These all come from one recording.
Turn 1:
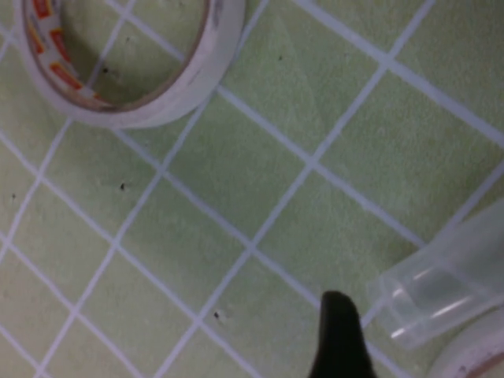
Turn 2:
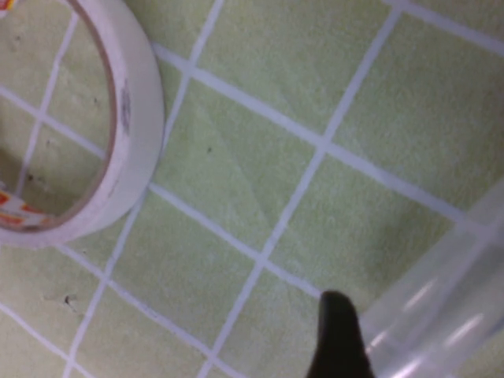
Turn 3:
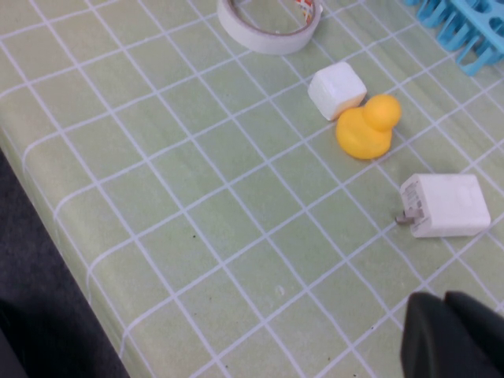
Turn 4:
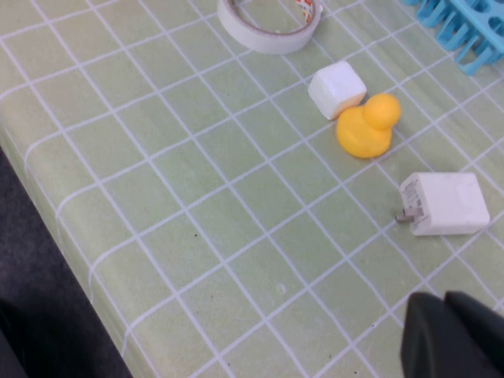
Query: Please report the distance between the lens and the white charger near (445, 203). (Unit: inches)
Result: The white charger near (445, 203) sits about 14.7 inches away.
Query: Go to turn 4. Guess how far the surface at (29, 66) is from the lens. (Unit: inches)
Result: 14.8 inches or so.
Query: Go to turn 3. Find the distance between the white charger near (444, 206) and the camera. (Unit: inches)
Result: That's 14.6 inches.
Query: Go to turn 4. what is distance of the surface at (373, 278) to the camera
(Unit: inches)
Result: Somewhere near 14.3 inches.
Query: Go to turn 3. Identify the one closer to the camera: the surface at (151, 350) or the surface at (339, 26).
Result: That's the surface at (151, 350).
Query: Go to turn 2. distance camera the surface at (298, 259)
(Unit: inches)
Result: Close to 5.9 inches.
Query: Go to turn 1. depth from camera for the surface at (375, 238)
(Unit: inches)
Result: I'd say 6.7 inches.
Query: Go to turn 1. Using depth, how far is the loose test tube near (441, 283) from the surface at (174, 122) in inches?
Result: It's about 4.6 inches.
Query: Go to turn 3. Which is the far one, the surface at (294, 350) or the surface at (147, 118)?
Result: Farther: the surface at (147, 118)
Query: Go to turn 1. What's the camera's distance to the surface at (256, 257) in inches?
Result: Somewhere near 7.3 inches.
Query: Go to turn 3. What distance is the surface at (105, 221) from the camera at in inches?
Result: Its depth is about 13.2 inches.
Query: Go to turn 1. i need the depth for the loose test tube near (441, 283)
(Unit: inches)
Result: The camera is 6.4 inches from the loose test tube near (441, 283).
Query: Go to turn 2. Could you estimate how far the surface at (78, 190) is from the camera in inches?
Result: 7.0 inches or so.
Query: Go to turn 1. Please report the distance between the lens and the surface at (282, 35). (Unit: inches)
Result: Maybe 6.9 inches.
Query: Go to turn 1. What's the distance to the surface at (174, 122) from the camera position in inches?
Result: That's 7.6 inches.
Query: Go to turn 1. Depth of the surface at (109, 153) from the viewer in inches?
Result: Depth: 8.2 inches.
